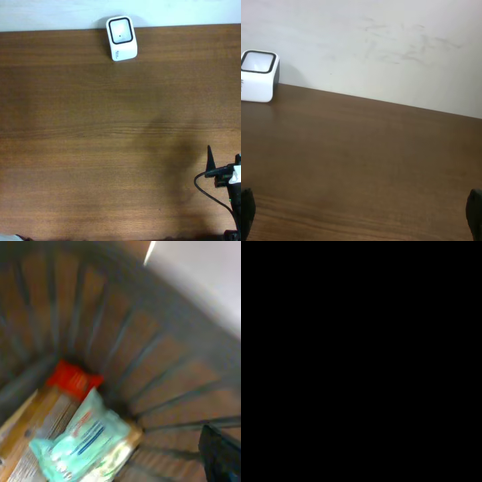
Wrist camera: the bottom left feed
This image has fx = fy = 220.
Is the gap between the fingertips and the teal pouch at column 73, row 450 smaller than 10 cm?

no

